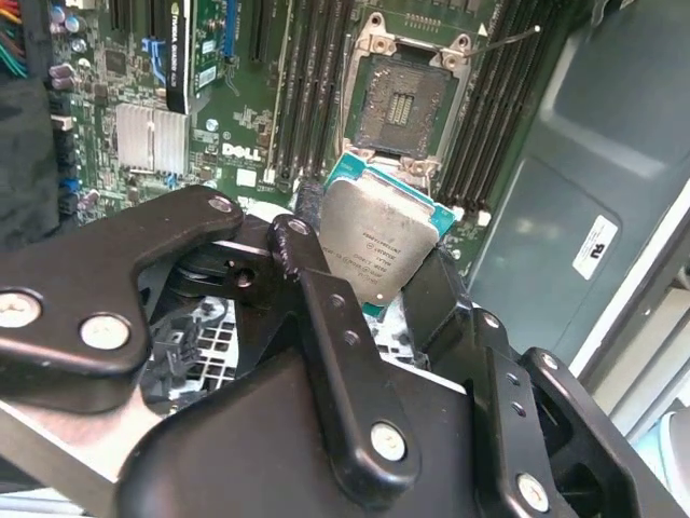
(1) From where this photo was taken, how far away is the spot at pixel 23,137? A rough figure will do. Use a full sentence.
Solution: The range from the camera to the spot at pixel 23,137 is 23 centimetres.
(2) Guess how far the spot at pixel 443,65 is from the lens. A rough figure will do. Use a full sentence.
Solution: From the viewpoint of this photo, the spot at pixel 443,65 is 27 centimetres away.
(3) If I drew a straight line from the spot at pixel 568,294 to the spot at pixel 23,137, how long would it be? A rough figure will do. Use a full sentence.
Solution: The distance from the spot at pixel 568,294 to the spot at pixel 23,137 is 31 centimetres.
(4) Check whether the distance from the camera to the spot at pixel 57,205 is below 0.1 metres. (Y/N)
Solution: N.
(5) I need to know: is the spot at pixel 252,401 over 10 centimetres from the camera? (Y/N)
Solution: N.
